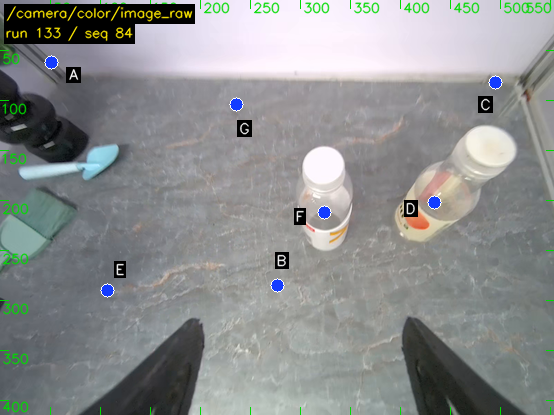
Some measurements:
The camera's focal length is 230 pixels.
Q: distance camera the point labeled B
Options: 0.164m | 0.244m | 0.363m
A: 0.363m
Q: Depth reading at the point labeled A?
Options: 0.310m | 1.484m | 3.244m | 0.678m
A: 0.678m
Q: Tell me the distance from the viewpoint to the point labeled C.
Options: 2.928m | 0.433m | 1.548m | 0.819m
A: 0.433m
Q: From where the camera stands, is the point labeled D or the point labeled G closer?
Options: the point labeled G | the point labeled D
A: the point labeled D
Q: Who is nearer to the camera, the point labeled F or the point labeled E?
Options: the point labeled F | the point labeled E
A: the point labeled F
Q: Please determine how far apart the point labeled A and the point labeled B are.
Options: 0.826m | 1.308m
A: 0.826m
